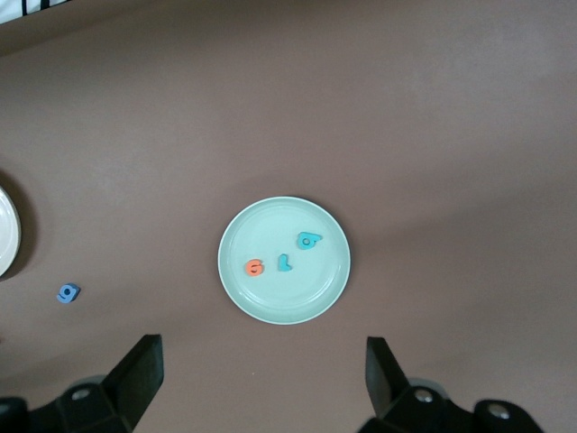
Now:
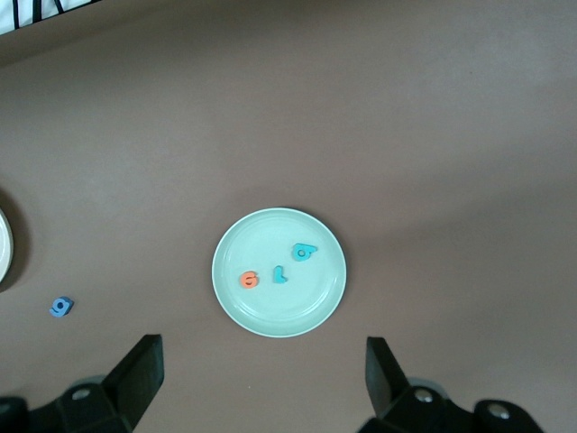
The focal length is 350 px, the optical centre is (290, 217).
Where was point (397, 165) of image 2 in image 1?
[401, 155]
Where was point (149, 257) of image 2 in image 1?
[155, 244]
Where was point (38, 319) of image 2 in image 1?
[45, 305]
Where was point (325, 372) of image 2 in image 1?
[328, 359]
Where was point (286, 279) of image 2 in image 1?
[290, 267]
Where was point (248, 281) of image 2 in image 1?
[253, 269]
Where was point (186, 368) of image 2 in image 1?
[191, 354]
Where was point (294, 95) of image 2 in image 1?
[301, 84]
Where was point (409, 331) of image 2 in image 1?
[411, 319]
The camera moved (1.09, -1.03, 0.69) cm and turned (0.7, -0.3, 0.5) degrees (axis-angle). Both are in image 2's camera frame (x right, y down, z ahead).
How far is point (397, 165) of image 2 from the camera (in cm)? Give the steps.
Match in image 1: (401, 155)
Lens distortion: small
With the camera's turn undone = (401, 155) rotated by (-0.7, 0.3, -0.5) degrees = (402, 158)
Disparity in y = 158 - 165 = -7 px, too small to triangulate
Estimated depth ≈ 51.2 cm
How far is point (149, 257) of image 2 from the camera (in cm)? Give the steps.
Match in image 1: (155, 244)
Lens distortion: small
With the camera's turn undone = (155, 244) rotated by (-0.7, 0.3, -0.5) degrees = (157, 249)
Disparity in x = 157 - 149 = 8 px, too small to triangulate
Estimated depth ≈ 54.2 cm
